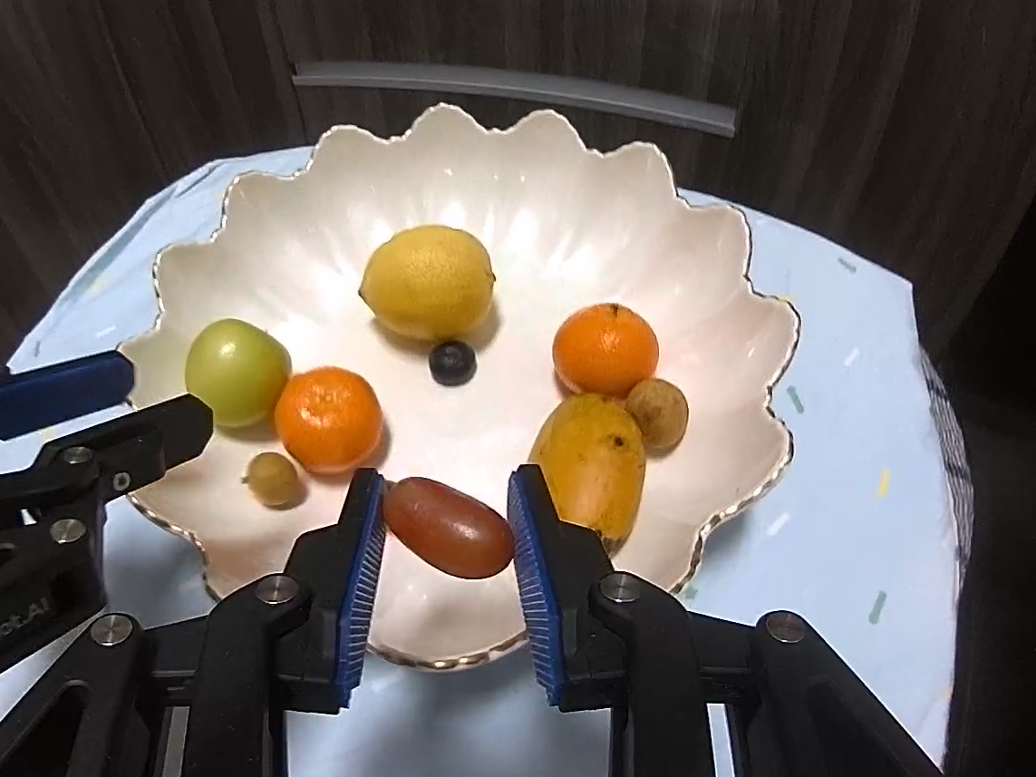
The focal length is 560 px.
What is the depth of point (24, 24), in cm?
56.7
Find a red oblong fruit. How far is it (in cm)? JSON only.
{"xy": [449, 528], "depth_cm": 10.7}
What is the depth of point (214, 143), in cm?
86.1
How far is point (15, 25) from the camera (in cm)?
55.5
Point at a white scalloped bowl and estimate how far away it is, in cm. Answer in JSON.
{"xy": [575, 225], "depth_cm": 29.5}
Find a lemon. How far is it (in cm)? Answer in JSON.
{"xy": [429, 282], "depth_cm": 24.1}
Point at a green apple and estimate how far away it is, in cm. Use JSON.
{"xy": [237, 368], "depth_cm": 21.8}
